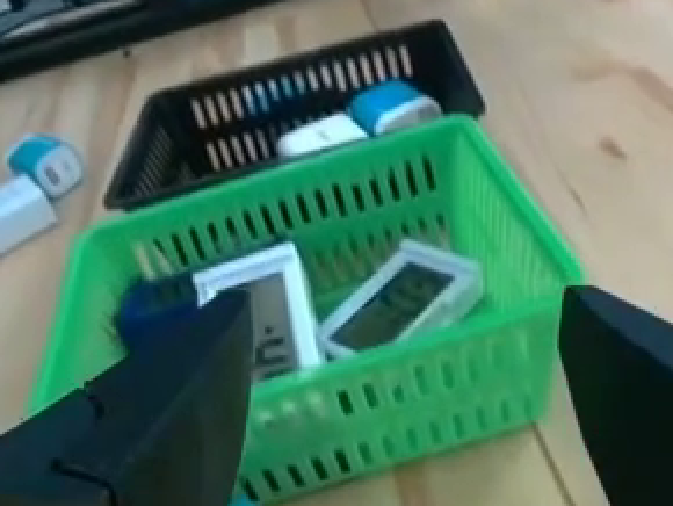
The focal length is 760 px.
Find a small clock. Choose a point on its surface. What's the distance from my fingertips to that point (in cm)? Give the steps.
Where the fingertips would meet: at (427, 330), depth ≈ 10.9 cm
Small clock: at (421, 291), depth ≈ 26.9 cm
Forward = object depth − fingertip depth = 26.9 − 10.9 = 16.0 cm
Right of the fingertips ≈ 1.3 cm
Down from the fingertips ≈ 1.3 cm
Straight-line distance = √(forward² + right² + down²) = √(16.0² + 1.3² + 1.3²) = 16.1 cm
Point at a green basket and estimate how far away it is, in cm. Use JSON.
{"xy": [446, 388], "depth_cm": 20.4}
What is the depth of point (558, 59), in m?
0.431
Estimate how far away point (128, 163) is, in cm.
32.5
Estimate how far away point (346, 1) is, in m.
0.618
